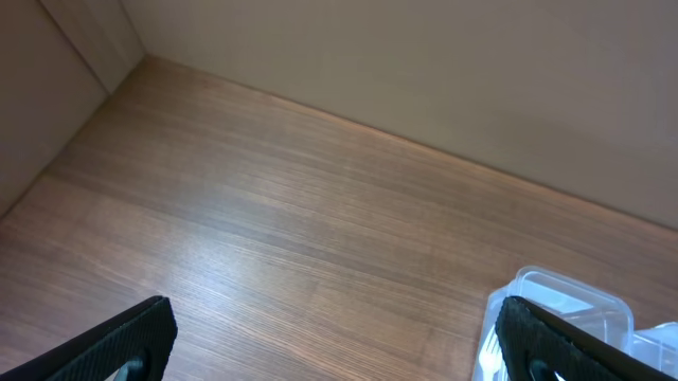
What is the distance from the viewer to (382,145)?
0.60 meters

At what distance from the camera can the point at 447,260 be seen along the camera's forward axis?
511 mm

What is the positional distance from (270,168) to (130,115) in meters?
0.28

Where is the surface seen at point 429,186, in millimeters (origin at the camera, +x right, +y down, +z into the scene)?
(148, -7, 565)

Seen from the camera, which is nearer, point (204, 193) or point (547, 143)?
point (547, 143)

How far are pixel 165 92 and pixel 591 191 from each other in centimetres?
74.9

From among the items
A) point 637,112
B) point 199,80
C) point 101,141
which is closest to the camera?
point 637,112

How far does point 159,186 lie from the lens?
1.784 feet

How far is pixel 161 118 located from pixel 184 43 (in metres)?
0.14

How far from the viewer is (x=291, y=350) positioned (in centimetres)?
44.8

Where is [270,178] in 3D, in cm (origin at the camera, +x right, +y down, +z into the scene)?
(-11.2, -2.1, 55.9)

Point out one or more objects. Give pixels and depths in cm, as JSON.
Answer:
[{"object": "fork container", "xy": [573, 296], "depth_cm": 42.0}]

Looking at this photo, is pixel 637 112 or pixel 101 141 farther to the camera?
pixel 101 141

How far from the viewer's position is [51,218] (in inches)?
20.18

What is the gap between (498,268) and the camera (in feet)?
1.67

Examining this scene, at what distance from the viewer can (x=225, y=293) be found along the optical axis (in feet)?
1.56

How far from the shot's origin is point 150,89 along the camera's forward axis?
2.068 feet

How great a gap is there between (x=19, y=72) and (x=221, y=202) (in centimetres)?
31.9
